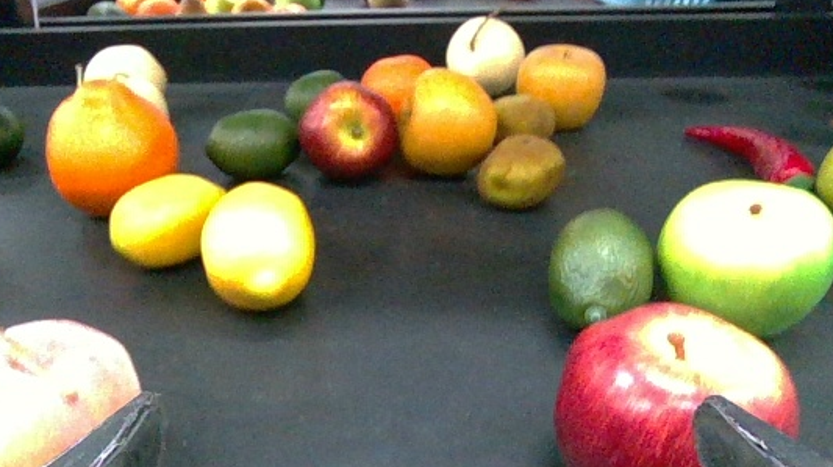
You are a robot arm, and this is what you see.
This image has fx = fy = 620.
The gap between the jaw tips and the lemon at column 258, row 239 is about 28 centimeters.
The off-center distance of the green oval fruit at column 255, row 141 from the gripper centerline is 11 centimeters to the left.
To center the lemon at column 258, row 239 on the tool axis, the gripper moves 8 centimeters to the left and 9 centimeters down.
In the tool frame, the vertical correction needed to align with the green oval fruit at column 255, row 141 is 9 centimeters down.
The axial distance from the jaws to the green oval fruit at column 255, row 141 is 43 centimeters.
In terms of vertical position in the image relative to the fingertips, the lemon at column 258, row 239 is further up.
